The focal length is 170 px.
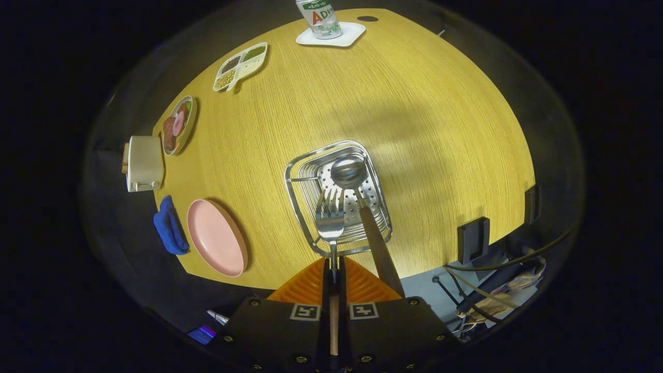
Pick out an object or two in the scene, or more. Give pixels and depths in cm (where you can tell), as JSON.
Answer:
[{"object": "cream toaster", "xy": [144, 163]}, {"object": "wire cutlery holder", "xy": [287, 181]}, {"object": "divided dish", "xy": [241, 67]}, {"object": "metal fork", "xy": [330, 220], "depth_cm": 13.9}, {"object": "blue cloth", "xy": [168, 228]}, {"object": "food plate", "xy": [179, 124]}]

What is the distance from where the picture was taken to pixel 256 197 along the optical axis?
0.26 metres

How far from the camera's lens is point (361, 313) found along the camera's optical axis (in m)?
0.06

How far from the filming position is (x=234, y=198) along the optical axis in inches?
10.78

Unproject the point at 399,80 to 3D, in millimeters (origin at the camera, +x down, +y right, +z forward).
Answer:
(-205, 103, 202)

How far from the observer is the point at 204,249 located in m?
0.30

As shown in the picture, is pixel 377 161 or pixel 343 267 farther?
pixel 377 161

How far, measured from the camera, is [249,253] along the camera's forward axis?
27.4cm

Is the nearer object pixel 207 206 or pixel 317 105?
pixel 317 105

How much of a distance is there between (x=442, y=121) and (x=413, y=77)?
0.10 metres

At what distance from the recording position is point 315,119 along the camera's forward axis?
0.773 ft

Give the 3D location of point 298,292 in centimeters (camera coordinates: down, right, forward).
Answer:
(7.2, -2.3, 8.1)

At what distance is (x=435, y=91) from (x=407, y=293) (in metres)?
1.26

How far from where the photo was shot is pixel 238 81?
0.26 m

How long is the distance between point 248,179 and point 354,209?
19.1cm

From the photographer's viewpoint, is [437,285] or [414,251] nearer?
[414,251]

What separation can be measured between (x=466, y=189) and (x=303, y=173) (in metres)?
0.25

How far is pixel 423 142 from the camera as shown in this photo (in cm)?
20.7
